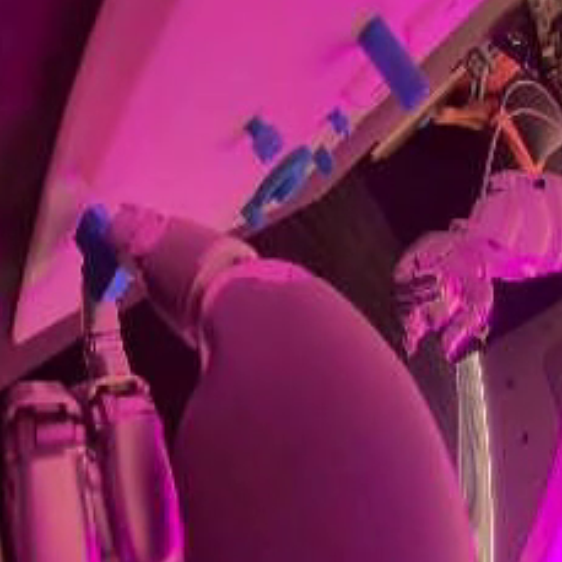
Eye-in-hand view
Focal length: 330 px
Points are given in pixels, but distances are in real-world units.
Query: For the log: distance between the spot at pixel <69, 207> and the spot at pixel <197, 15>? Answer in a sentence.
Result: The straight-line distance between the spot at pixel <69, 207> and the spot at pixel <197, 15> is 0.074 m.
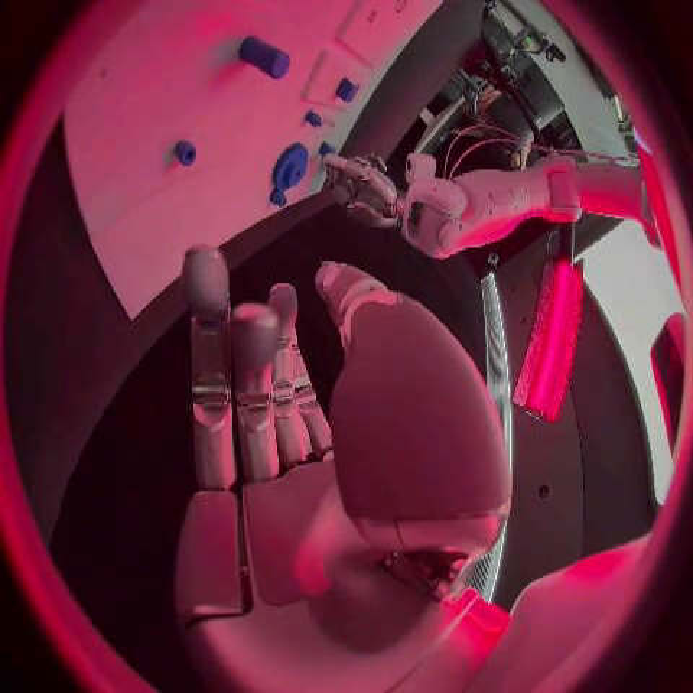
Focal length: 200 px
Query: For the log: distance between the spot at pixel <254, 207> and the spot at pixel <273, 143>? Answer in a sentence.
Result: The straight-line distance between the spot at pixel <254, 207> and the spot at pixel <273, 143> is 0.083 m.
